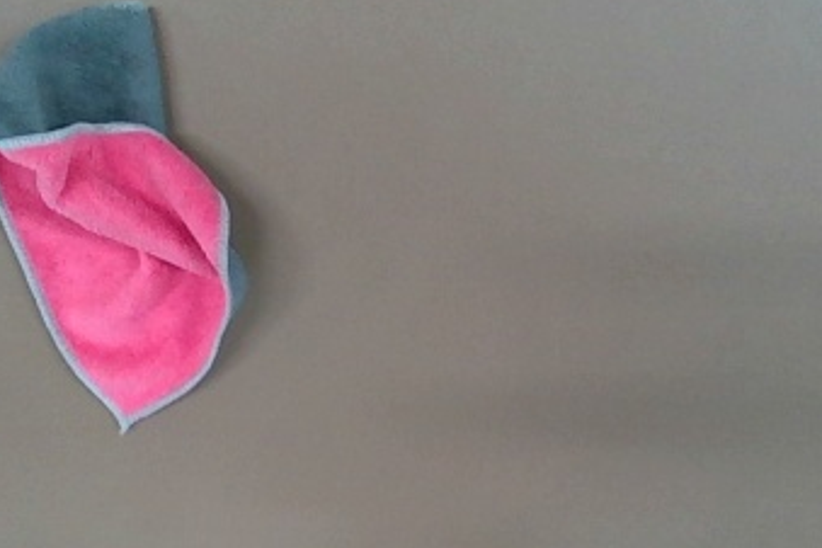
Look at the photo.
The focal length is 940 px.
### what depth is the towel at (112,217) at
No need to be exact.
52 centimeters

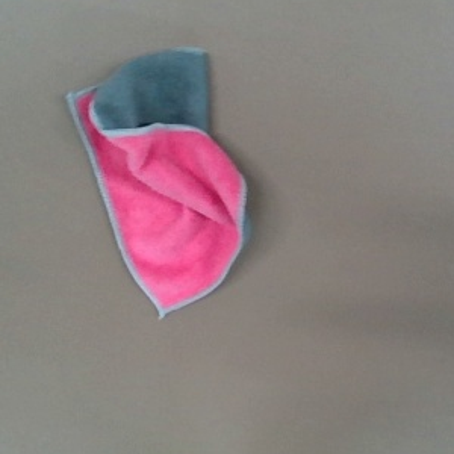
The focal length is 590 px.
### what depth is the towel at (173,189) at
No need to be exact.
51 centimeters

